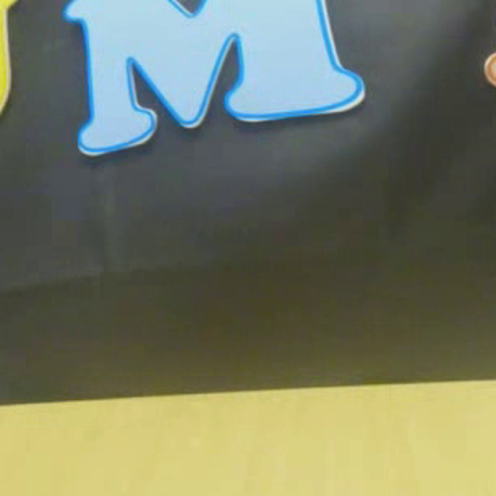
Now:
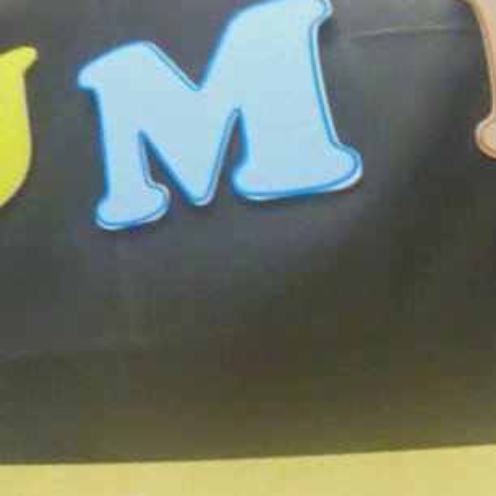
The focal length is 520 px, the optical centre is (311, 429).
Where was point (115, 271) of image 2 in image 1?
[97, 198]
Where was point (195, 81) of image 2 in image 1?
[190, 9]
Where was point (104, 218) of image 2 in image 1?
[86, 143]
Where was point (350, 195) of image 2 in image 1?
[352, 119]
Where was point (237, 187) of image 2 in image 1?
[230, 109]
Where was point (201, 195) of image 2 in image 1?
[191, 117]
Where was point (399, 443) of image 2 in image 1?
[392, 378]
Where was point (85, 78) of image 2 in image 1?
[73, 10]
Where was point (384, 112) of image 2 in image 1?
[390, 42]
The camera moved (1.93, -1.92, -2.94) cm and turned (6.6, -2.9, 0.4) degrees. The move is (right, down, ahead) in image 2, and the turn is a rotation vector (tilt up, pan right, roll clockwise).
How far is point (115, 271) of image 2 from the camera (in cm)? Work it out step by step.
Match in image 1: (97, 198)
Lens distortion: too large to triangulate
Depth ≈ 62.0 cm
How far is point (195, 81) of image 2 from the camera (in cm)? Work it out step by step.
Match in image 1: (190, 9)
Lens distortion: too large to triangulate
Depth ≈ 47.8 cm
